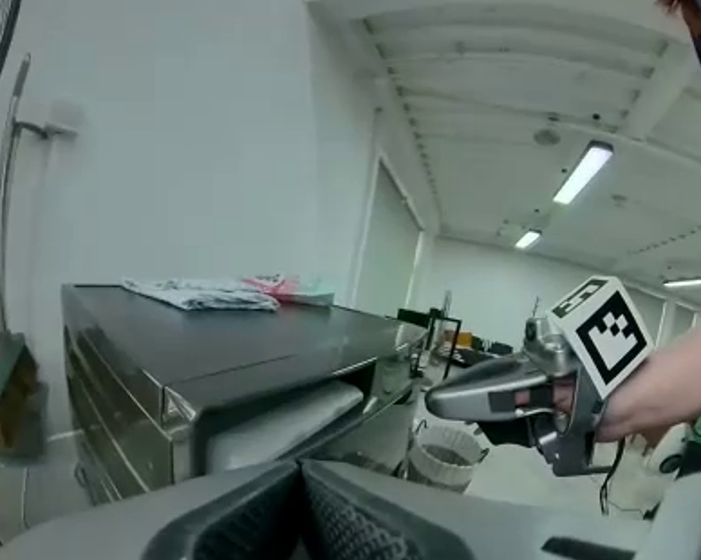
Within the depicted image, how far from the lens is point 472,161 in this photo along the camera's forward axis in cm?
342.0

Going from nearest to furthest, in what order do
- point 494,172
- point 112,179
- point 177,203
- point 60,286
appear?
point 60,286
point 112,179
point 177,203
point 494,172

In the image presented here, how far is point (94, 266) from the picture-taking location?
1.874 ft

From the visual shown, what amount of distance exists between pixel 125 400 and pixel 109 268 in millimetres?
705

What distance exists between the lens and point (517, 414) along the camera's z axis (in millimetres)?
200

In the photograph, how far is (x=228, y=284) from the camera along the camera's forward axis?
49.9 centimetres

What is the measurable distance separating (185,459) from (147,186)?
0.888 metres

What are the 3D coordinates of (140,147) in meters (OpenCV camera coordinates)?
(-0.608, -0.434, 0.654)

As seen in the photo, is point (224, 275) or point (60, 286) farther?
point (224, 275)

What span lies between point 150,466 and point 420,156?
400.9cm

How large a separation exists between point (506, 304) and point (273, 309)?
6.313 meters

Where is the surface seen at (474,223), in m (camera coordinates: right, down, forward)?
(2.587, -1.218, 5.703)

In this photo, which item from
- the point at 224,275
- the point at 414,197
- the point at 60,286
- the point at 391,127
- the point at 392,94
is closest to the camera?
the point at 60,286

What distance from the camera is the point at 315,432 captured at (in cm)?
18.3

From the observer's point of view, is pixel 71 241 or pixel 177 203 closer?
pixel 71 241

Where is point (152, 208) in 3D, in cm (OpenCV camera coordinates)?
(-61.3, -25.2, 73.0)

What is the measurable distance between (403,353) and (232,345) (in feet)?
0.812

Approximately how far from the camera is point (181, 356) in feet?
0.595

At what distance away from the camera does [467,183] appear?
4.078 m

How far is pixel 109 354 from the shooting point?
176 millimetres

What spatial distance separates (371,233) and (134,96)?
267.1cm

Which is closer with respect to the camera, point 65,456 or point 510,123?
point 65,456

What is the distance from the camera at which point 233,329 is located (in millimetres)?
297
